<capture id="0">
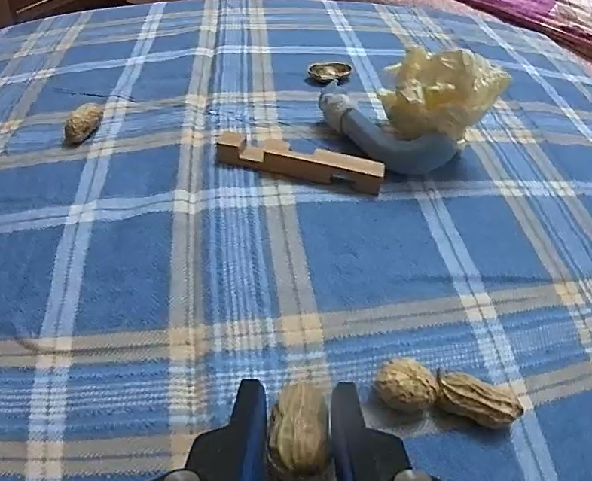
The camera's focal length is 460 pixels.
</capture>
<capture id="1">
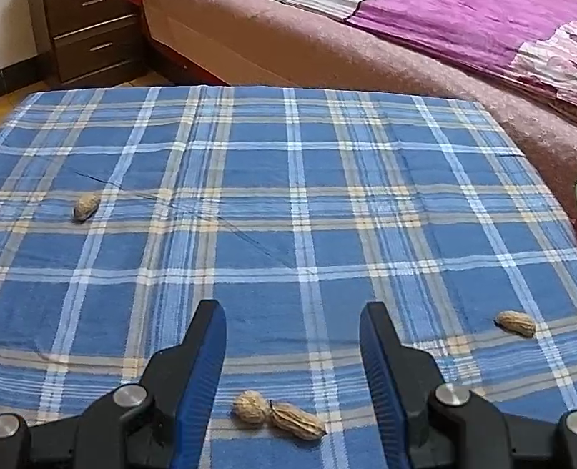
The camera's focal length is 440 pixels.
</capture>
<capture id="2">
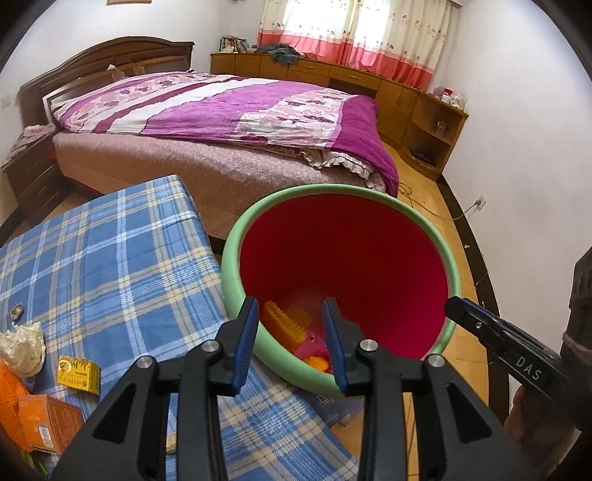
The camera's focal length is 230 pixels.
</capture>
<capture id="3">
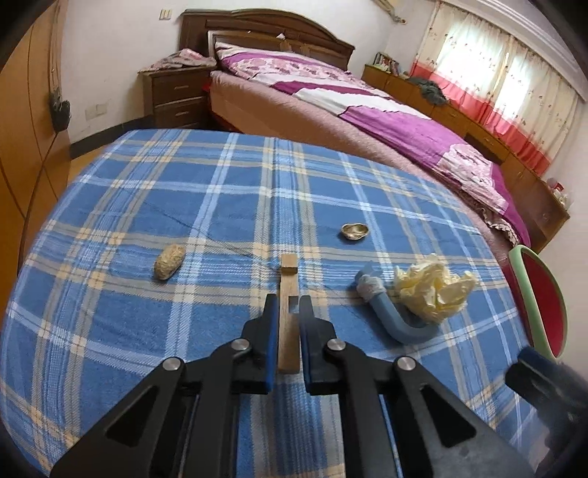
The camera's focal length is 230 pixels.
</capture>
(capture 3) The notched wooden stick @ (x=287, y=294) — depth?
About 13.5 cm from the camera.

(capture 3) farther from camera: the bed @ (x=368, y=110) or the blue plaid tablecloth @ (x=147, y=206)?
That would be the bed.

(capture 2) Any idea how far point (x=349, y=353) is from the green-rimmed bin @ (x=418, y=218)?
It's about 23.6 cm.

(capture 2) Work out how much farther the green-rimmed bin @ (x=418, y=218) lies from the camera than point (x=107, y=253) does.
The green-rimmed bin @ (x=418, y=218) is 6.3 cm farther back.

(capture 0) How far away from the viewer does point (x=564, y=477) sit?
The camera is 11.8 cm from point (x=564, y=477).

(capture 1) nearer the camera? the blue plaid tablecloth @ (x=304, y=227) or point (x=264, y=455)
Point (x=264, y=455), I think.

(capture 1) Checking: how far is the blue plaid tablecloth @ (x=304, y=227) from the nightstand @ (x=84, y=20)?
Somewhere around 157.0 cm.

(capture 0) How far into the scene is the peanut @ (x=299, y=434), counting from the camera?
Depth: 11.3 cm.

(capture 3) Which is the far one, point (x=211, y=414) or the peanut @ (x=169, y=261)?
The peanut @ (x=169, y=261), it's more distant.

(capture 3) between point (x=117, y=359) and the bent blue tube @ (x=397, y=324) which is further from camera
The more distant is the bent blue tube @ (x=397, y=324).

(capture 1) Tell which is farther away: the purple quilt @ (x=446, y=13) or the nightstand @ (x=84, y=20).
The nightstand is further.

